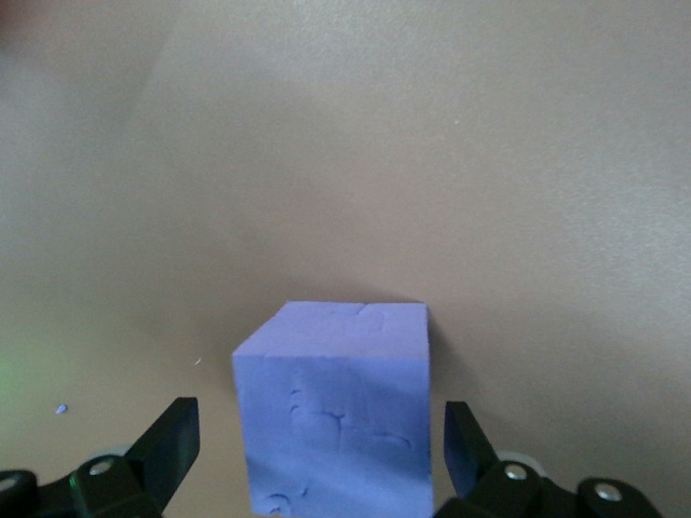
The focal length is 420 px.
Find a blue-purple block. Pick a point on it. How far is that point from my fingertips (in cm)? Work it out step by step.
Where the fingertips would meet: pixel (322, 421), depth ≈ 16.4 cm
Blue-purple block: pixel (332, 375), depth ≈ 12.2 cm
Forward = object depth - fingertip depth = 12.2 - 16.4 = -4.2 cm
Right of the fingertips ≈ 0.5 cm
Down from the fingertips ≈ -3.0 cm
Straight-line distance = √(forward² + right² + down²) = √((-4.2)² + 0.5² + (-3.0)²) = 5.2 cm
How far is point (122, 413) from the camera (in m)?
0.22
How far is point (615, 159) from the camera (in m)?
0.15
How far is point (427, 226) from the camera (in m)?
0.17
